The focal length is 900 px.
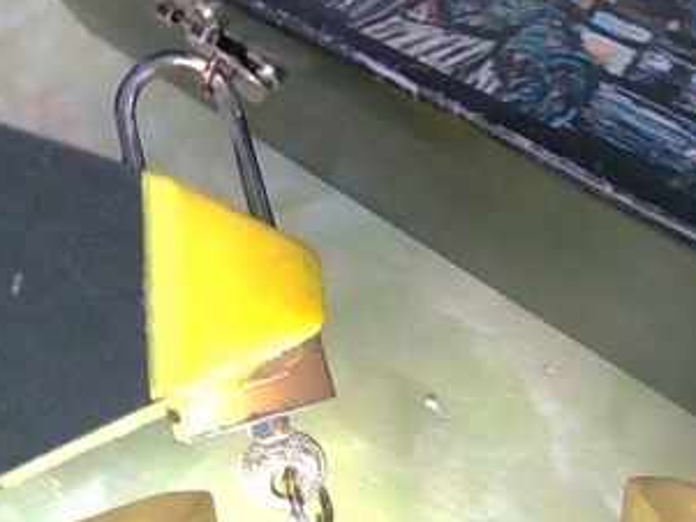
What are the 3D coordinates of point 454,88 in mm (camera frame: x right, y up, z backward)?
(15, 25, -128)

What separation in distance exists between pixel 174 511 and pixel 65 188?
0.07 metres

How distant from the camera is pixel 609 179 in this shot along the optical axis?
0.374 feet

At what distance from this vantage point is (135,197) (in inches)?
5.50

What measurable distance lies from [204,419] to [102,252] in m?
0.04

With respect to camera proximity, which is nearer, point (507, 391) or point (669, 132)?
point (669, 132)

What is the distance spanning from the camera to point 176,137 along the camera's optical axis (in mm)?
261

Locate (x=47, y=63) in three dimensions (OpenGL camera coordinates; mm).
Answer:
(-98, 65, -294)

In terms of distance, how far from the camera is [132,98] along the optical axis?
18.0cm

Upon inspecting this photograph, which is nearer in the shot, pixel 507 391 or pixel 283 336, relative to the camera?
pixel 283 336

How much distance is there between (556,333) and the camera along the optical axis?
19.8 centimetres

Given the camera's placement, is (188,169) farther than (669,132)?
Yes

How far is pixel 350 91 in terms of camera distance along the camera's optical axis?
0.493ft

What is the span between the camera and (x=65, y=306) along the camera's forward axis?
13.6 centimetres

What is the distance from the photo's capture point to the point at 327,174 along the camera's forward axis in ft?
0.73

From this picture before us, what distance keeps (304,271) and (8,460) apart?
0.183 feet

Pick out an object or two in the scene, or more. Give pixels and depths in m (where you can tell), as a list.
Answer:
- clasp [206, 33]: 0.167 m
- key [287, 486]
- tabletop [535, 474]: 0.189 m
- padlock [253, 391]: 0.162 m

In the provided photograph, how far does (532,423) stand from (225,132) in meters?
0.12
